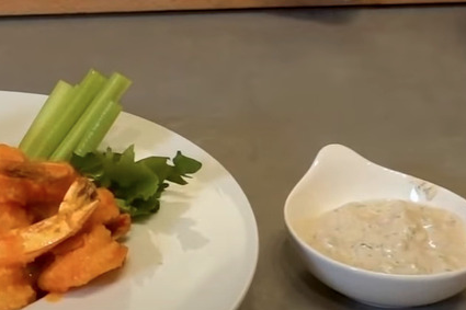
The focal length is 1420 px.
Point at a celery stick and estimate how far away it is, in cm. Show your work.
Position in the image: (68, 114)
Edges: (34, 157), (100, 73)
Size in the image = √((100 - 34)² + (157 - 73)²) = 107 px
Real size ≈ 5.0 cm
Depth = focal length · real size / size in the image = 1420 · 5.0 / 107 = 66.4 cm
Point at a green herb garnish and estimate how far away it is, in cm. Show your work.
Position in the image: (135, 176)
Edges: (72, 165), (186, 182)
Size in the image = √((186 - 72)² + (182 - 165)²) = 115 px
Real size ≈ 5.1 cm
Depth = focal length · real size / size in the image = 1420 · 5.1 / 115 = 63.0 cm
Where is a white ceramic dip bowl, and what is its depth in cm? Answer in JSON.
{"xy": [379, 184], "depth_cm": 66.3}
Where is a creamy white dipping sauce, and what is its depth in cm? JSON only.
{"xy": [393, 237], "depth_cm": 61.3}
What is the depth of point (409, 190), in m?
0.655
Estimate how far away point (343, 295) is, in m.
0.621
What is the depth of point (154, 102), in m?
0.813
